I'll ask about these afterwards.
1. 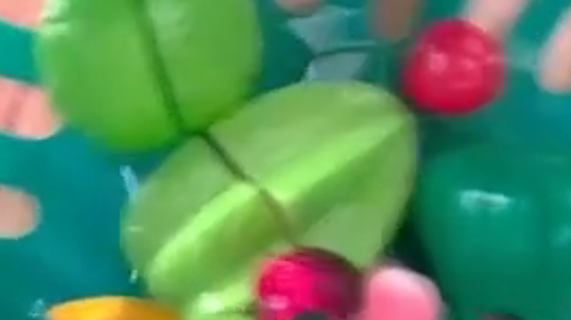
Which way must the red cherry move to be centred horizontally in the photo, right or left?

left

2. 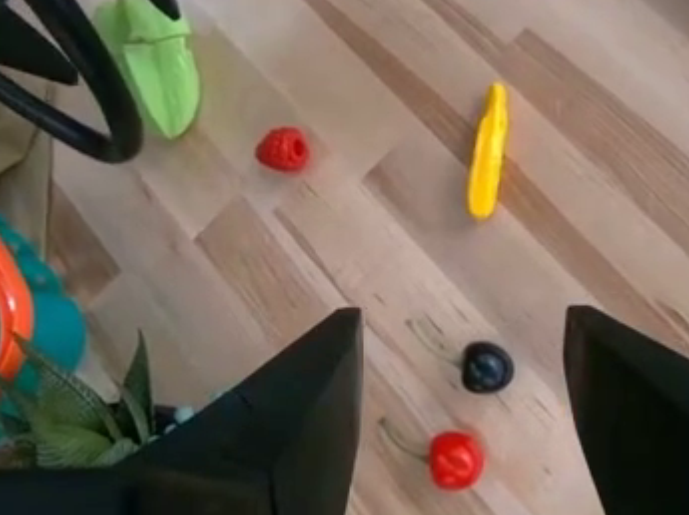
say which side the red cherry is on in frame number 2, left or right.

right

